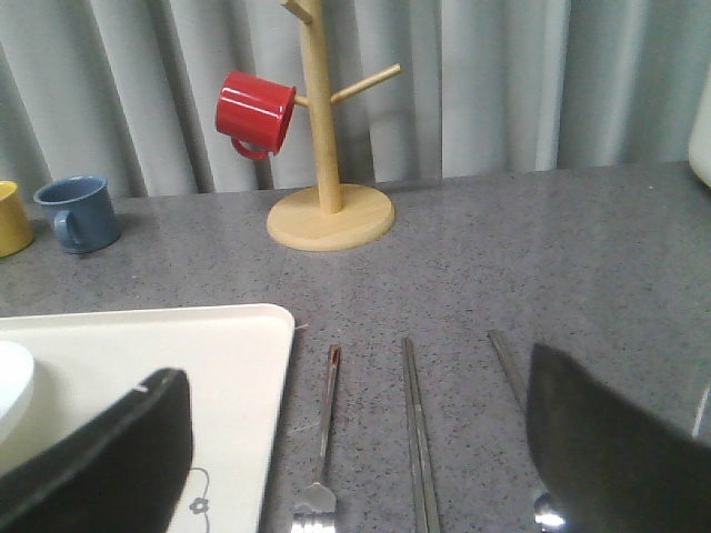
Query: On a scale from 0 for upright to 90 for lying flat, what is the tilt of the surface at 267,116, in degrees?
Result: 17
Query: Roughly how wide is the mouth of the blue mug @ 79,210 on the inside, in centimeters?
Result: 6.3
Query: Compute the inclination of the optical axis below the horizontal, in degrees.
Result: 33
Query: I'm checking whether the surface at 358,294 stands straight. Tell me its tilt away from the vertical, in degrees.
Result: 90
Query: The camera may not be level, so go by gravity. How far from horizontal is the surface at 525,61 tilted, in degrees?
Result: 87
